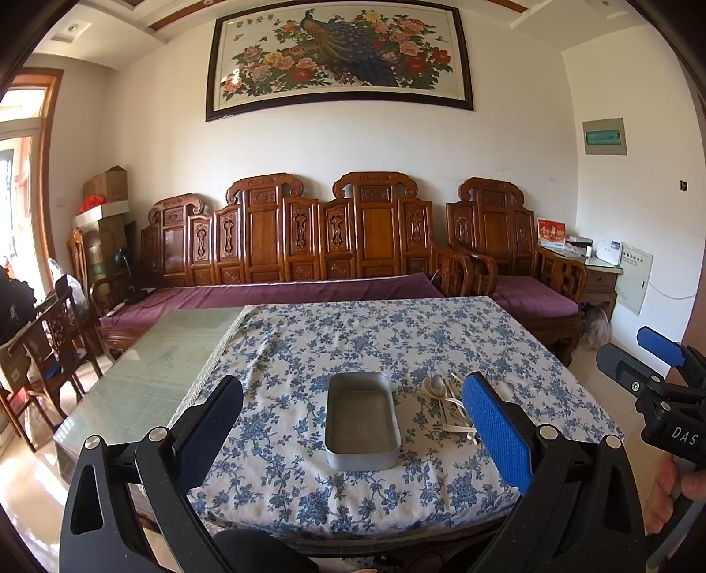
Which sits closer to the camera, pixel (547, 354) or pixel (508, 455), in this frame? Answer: pixel (508, 455)
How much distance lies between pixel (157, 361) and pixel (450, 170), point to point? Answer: 1.859 meters
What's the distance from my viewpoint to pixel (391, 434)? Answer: 0.460 meters
